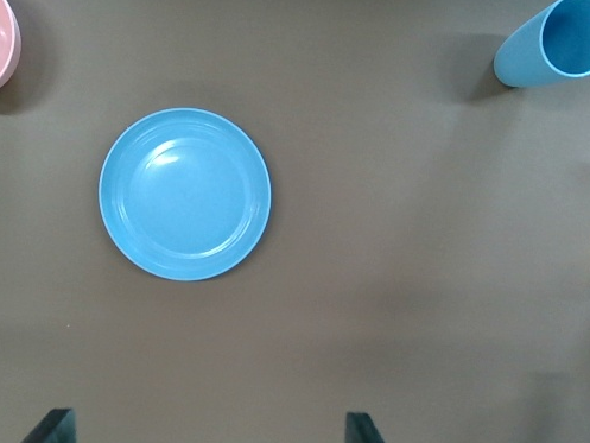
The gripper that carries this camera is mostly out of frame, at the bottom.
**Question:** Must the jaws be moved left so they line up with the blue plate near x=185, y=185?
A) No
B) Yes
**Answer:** B

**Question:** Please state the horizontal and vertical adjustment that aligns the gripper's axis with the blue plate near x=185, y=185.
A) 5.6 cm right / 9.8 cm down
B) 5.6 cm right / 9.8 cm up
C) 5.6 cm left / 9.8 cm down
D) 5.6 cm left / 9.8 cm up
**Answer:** D

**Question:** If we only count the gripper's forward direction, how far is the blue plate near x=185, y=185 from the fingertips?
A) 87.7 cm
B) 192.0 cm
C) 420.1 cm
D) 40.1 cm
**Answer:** D

